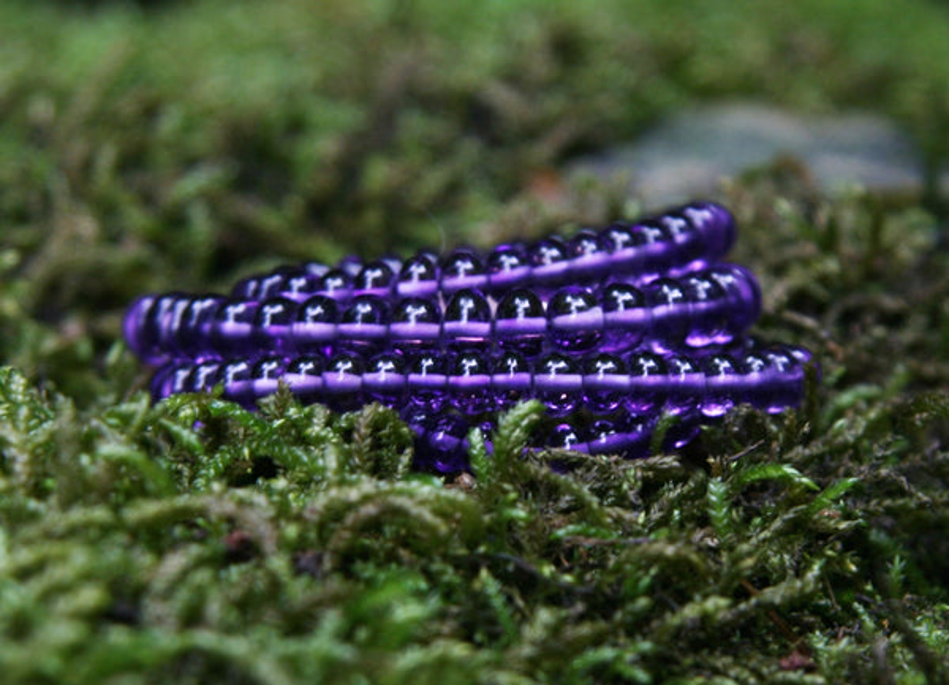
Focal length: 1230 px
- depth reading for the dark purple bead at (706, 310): 11.3 cm
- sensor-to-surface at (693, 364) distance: 11.1 cm
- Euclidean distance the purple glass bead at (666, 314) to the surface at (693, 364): 0.5 cm
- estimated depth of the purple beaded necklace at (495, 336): 11.2 cm
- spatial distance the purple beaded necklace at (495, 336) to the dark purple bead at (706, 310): 2.0 cm
